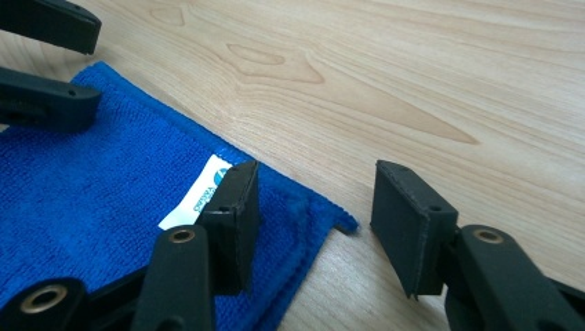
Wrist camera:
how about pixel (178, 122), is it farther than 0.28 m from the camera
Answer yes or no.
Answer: no
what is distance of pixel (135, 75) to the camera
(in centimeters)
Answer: 16.4
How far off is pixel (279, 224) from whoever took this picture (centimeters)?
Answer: 9.4
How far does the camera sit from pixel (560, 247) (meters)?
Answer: 0.099
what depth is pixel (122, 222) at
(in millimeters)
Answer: 99
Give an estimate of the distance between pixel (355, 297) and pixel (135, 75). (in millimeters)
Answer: 156
